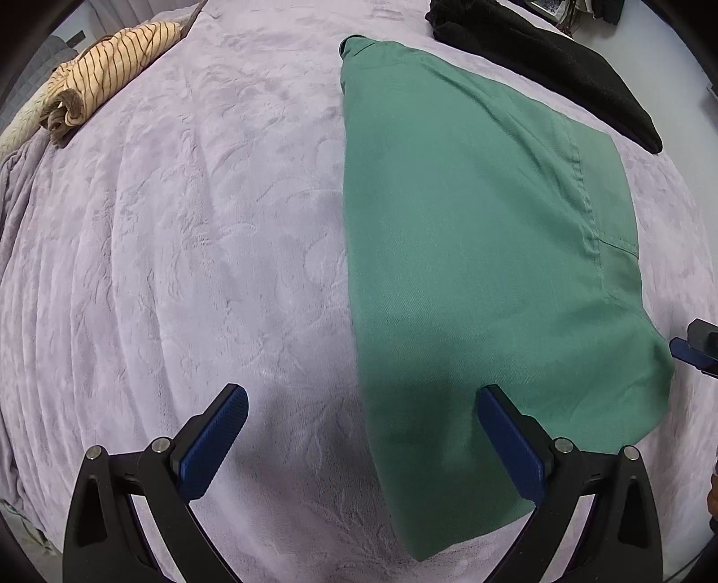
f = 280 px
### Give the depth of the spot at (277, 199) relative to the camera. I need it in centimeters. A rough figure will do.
18 centimeters

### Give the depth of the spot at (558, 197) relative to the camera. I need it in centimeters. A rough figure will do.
14 centimeters

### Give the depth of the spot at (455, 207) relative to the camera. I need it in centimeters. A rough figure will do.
13 centimeters

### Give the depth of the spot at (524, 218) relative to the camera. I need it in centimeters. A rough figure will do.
14 centimeters

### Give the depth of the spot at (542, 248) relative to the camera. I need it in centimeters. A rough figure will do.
13 centimeters

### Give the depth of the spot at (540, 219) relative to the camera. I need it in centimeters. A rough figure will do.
14 centimeters

